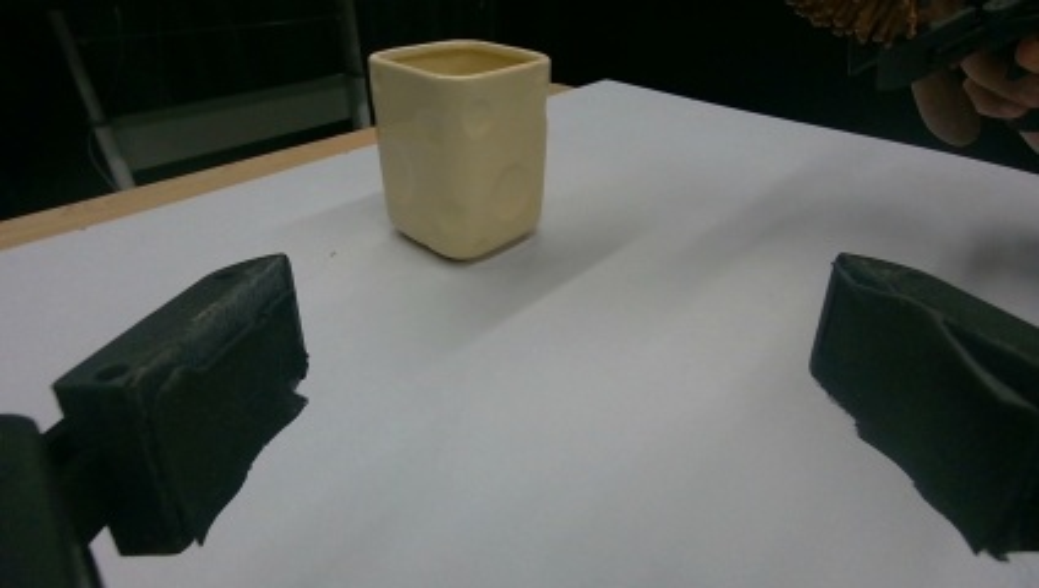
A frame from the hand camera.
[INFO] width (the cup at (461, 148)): 9.8 cm.
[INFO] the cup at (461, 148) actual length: 14.1 cm.
